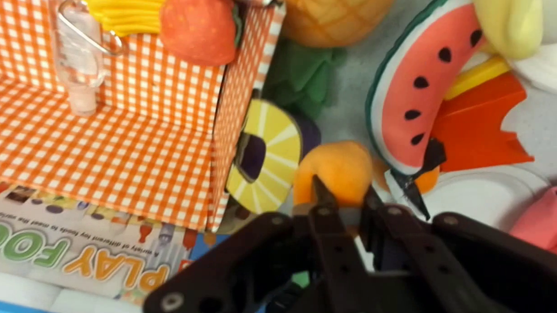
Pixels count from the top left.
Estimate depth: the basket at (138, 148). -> About 28.9 centimeters.
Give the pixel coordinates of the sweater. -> Not in view.
